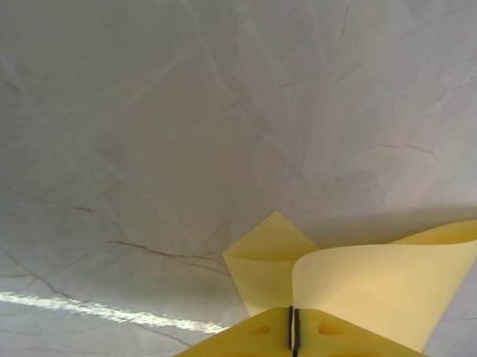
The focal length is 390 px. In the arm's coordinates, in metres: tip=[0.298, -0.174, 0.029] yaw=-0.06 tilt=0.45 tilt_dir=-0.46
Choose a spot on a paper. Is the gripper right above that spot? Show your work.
Paper: pixel (393, 290)
Spot straight below the gripper: (277, 298)
Gap right in the image ~ 0.037 m
Gap up in the image ~ -0.014 m (measured in the arm's xy plane; from this camera angle, the point appears above the landing spot)
Image right, in the arm's axes = (cos(yaw), sin(yaw)) = (cos(-0.06), sin(-0.06)) = (0.998, -0.060)
Image up, in the arm's axes = (-sin(yaw), cos(yaw)) = (0.060, 0.998)
Move = gap right * image right + gap up * image up = 0.037 * (0.998, -0.060) + (-0.014) * (0.060, 0.998) = (0.036, -0.016) m
New position = tip + move = (0.298, -0.174) + (0.036, -0.016) = (0.334, -0.190) m
Length of the move = sqrt(0.036**2 + (-0.016)**2) = 0.039 m
Lined up (within 0.02 m)? 0.039 >= 0.02, so no
